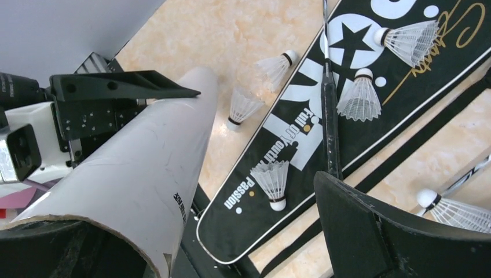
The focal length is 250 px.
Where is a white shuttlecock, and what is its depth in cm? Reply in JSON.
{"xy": [270, 173], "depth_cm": 38.7}
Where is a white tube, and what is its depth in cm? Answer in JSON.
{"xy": [120, 192], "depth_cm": 9.9}
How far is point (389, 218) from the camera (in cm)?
7.9
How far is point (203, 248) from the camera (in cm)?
47.5
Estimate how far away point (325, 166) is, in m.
0.409
